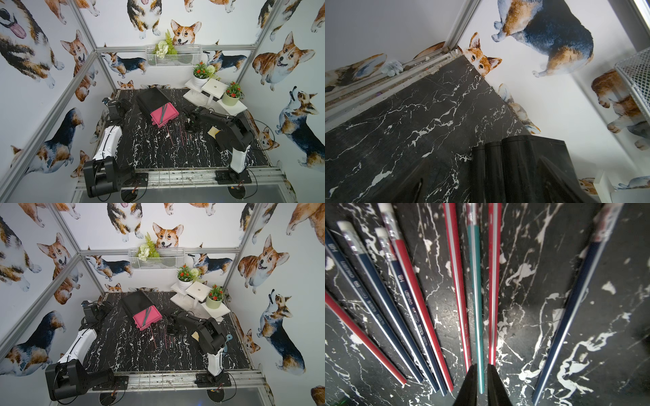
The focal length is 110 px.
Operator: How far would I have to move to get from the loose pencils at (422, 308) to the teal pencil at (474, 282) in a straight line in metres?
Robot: They're about 0.053 m apart.
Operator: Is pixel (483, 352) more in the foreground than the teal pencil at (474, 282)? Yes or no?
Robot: no
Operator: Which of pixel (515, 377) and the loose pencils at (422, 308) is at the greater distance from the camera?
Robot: Pixel (515, 377) is the more distant one.
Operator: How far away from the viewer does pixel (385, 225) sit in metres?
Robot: Close to 0.074 m.
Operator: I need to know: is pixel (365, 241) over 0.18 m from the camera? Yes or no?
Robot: no
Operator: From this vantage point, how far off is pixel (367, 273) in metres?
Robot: Estimated at 0.091 m.
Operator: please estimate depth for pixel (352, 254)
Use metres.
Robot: I'd estimate 0.093 m.
